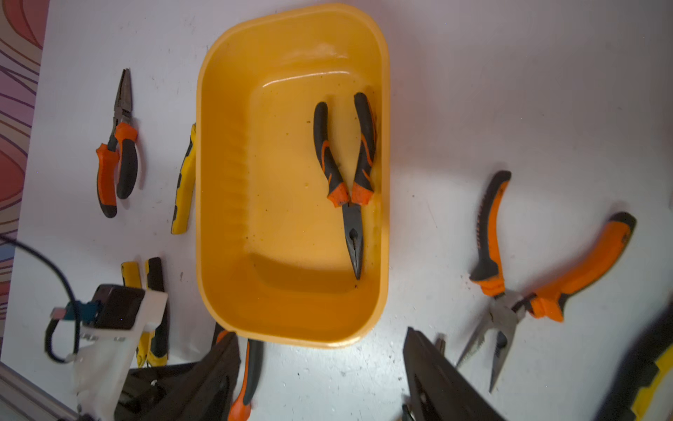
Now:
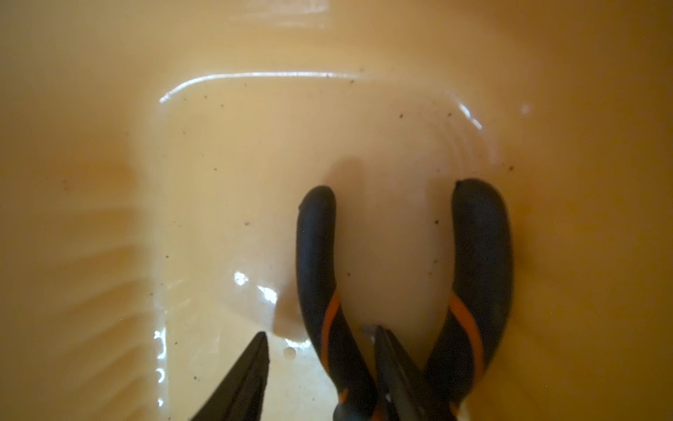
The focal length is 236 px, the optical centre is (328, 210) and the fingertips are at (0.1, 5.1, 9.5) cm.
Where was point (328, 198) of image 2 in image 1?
[324, 104]
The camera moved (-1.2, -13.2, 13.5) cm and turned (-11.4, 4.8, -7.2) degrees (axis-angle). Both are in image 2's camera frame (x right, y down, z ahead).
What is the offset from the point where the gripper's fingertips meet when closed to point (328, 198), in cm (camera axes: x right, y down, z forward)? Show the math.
Match in image 1: (324, 104)
Lens distortion: small, but non-square pixels can throw off triangulation
Depth by eye ≈ 7.7 cm
Right of the camera = (x − centre x) × depth / focal length = (328 − 328) × 7.7 / 236 = 0.0 cm
Down from the camera = (y − centre y) × depth / focal length = (198 − 210) × 7.7 / 236 = -0.4 cm
Offset = (right, down, depth) − fingertips = (0.0, -0.4, 7.7) − (0.1, 5.1, 9.5) = (-0.1, -5.5, -1.8) cm
Would the fingertips close on that exact spot? no
